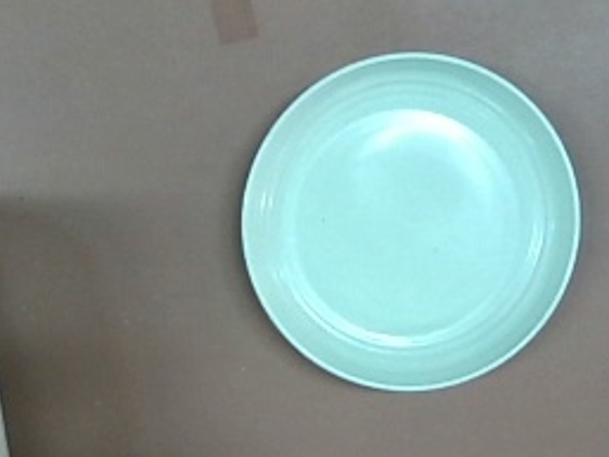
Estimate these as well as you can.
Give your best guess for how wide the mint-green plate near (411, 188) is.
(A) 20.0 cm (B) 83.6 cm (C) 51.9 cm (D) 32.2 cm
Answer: A
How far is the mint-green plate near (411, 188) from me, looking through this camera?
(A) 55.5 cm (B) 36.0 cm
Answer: A
